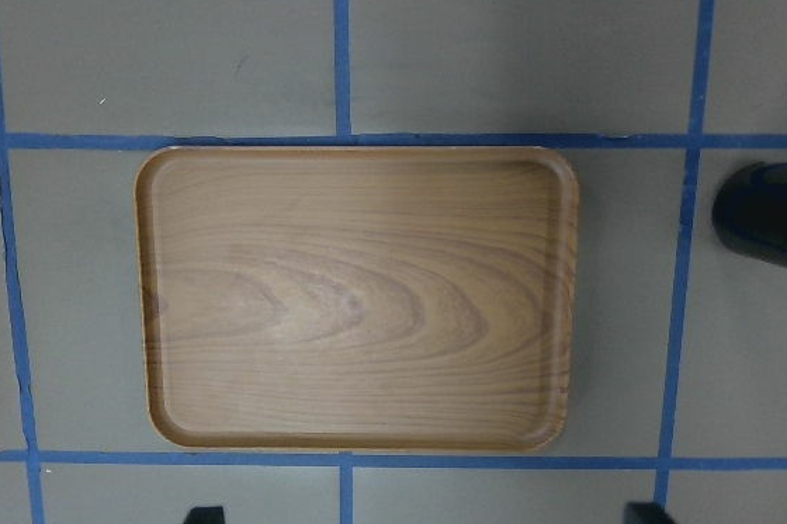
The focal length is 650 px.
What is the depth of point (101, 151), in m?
0.459
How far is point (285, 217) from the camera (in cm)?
46.3
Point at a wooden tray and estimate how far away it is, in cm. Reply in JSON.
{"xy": [360, 298], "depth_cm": 47.4}
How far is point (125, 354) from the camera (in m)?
0.487
